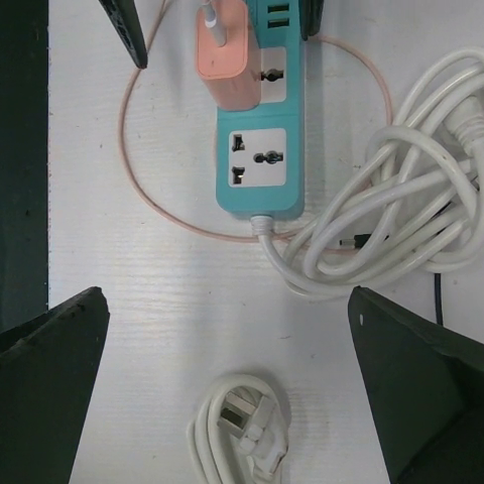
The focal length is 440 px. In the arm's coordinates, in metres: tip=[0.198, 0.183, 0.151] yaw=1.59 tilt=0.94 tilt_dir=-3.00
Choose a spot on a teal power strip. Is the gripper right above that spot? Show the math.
Teal power strip: pixel (259, 133)
Going straight down, the gripper lands at: (266, 284)
Offset right in the image ≈ 0.001 m
Offset up in the image ≈ 0.088 m
Image right, in the arm's axes = (cos(yaw), sin(yaw)) = (cos(1.59), sin(1.59)) = (-0.019, 1.000)
Image up, in the arm's axes = (-sin(yaw), cos(yaw)) = (-1.000, -0.019)
Move = offset right × image right + offset up × image up = 0.001 × (-0.019, 1.000) + 0.088 × (-1.000, -0.019) = (-0.088, -0.001) m
Target = tip + move = (0.198, 0.183) + (-0.088, -0.001) = (0.110, 0.182) m
Distance to move = √((-0.088)² + (-0.001)²) = 0.088 m
Lined up (within 0.02 m)? 0.088 ≥ 0.02, so no
